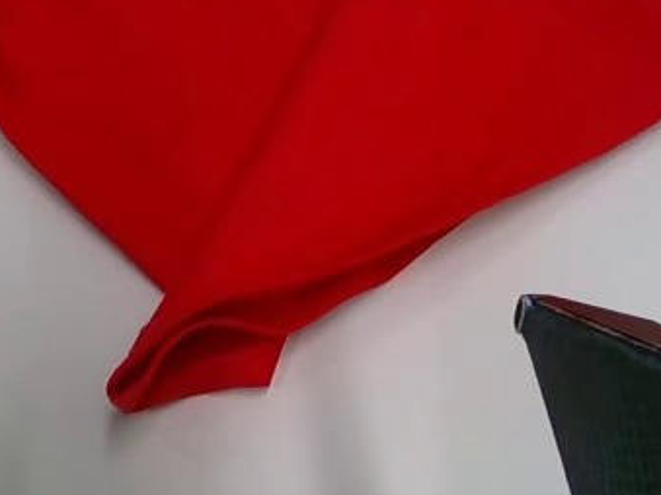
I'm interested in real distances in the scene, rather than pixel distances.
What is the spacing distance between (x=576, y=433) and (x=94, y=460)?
119 mm

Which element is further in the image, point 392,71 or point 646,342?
point 392,71

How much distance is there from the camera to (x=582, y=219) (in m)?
0.214

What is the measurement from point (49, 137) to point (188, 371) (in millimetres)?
96

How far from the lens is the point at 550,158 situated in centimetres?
22.7

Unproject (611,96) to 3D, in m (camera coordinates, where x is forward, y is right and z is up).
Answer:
(0.241, 0.082, 0.045)

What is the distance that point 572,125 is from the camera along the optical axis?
23.5cm

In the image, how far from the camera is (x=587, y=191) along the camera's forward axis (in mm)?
220

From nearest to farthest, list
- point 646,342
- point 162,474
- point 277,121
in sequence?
point 646,342 → point 162,474 → point 277,121

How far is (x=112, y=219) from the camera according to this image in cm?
21.5

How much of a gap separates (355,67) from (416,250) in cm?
7.1

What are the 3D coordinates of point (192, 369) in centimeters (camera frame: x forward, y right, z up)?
(18.7, -3.4, -3.0)

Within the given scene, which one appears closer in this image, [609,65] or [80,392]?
[80,392]

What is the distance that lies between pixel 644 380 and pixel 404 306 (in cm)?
11.9

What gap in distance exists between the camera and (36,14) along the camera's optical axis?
10.61 inches

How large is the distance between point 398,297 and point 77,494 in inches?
3.62

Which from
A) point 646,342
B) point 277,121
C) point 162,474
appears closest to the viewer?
point 646,342

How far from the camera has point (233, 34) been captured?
0.862 feet

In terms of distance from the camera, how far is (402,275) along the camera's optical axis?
0.670 feet

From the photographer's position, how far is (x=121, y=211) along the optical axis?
0.216 m

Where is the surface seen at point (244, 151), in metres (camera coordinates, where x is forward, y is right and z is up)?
(0.230, -0.026, 0.029)

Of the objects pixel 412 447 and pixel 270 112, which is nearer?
pixel 412 447

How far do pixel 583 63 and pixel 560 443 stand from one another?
0.178m
